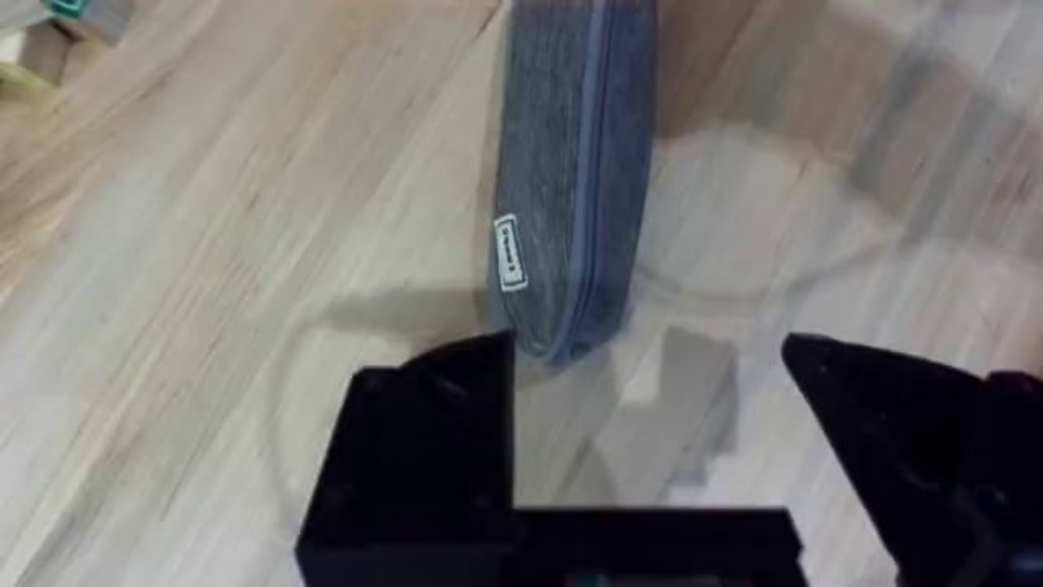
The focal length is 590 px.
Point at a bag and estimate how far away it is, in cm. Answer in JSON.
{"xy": [571, 163], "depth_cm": 25.6}
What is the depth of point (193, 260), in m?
0.333
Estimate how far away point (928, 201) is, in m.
0.365
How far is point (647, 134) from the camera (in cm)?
31.3
